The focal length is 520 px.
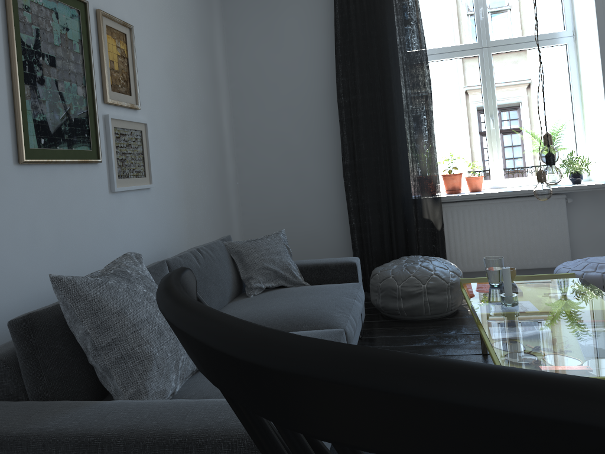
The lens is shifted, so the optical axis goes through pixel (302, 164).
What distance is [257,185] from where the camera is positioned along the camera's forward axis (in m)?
4.73

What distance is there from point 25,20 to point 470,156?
151 inches

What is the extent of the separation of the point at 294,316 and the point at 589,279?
68.0 inches

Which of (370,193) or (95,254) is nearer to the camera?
(95,254)

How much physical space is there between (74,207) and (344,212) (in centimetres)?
261

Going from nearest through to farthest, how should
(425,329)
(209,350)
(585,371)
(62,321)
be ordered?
(209,350)
(62,321)
(425,329)
(585,371)

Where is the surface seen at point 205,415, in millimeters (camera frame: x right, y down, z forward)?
(-243, 628, 1303)

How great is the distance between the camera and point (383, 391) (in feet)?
0.60

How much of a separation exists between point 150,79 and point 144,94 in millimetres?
141

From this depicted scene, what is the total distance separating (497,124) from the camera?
478 cm

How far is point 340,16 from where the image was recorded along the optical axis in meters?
4.45

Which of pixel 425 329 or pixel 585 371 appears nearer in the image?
pixel 425 329

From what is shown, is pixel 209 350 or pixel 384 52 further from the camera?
pixel 384 52

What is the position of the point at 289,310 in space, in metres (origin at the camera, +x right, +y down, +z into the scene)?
(-0.06, 0.73, 2.61)

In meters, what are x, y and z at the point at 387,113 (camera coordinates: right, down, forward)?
(0.71, -0.43, 4.37)

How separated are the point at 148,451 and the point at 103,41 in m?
2.11

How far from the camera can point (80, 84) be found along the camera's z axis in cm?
253

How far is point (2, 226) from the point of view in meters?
1.96

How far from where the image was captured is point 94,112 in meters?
2.61

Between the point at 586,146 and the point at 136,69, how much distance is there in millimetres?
3868

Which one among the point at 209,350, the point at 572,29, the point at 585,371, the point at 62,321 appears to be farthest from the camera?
the point at 585,371

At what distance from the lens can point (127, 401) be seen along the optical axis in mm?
1445

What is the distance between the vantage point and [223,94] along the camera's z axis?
15.1ft
